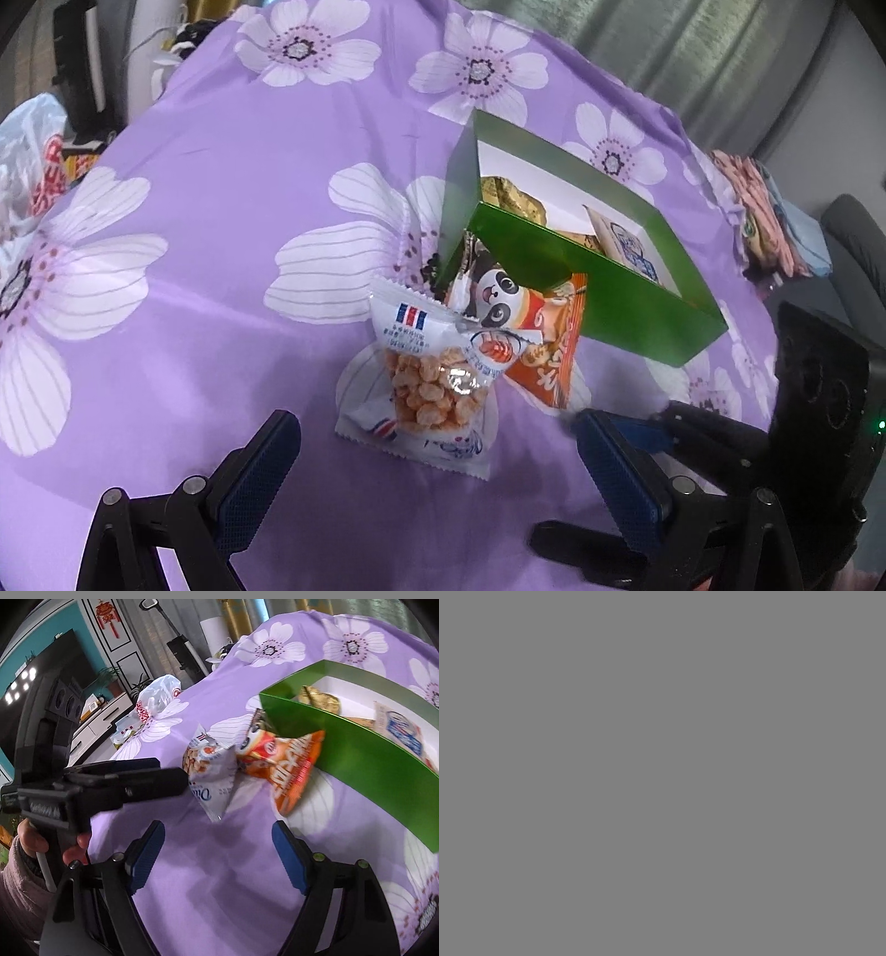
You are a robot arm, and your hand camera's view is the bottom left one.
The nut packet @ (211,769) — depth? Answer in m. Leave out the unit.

0.150

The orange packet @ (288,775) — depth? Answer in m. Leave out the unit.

0.131

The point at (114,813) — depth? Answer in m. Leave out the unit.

0.196

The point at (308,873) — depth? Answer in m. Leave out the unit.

0.062

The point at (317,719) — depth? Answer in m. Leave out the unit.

0.123

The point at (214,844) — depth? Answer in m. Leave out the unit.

0.143

